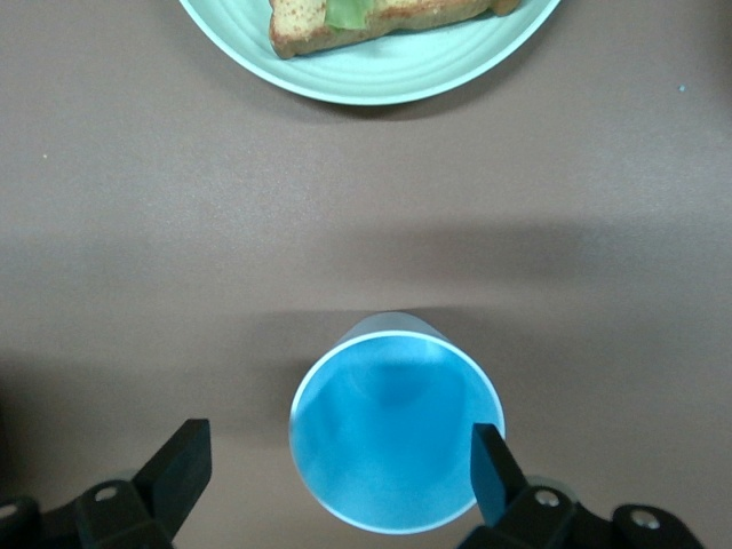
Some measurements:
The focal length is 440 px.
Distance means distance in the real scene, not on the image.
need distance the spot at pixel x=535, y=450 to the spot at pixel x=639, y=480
6.1 centimeters

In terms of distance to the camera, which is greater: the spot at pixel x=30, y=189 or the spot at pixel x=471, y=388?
the spot at pixel x=30, y=189

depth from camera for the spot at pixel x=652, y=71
21.5 centimeters

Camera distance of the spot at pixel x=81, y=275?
23.7 centimeters

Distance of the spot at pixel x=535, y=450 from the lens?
24.2 centimeters

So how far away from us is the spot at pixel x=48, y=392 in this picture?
24.7 centimeters

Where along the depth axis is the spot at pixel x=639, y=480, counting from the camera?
24.3 centimeters

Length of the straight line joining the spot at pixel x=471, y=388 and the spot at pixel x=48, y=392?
23.2 centimeters

